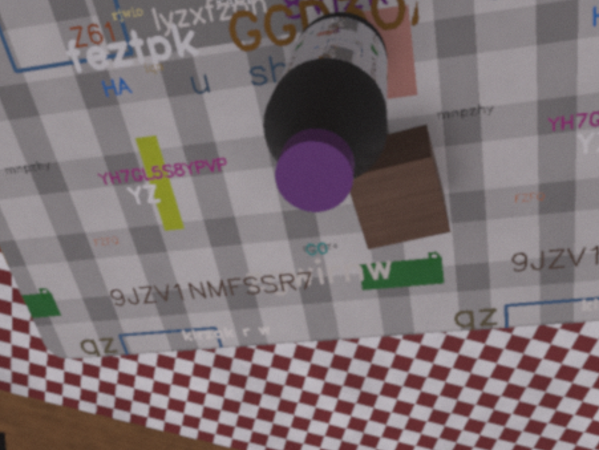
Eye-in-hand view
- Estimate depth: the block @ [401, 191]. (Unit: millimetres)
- From the lens, the block @ [401, 191] is about 372mm away.
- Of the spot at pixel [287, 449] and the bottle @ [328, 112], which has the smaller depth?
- In the depth comparison of the spot at pixel [287, 449] and the bottle @ [328, 112], the closer one is the bottle @ [328, 112].
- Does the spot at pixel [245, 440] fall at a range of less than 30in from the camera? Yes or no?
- yes
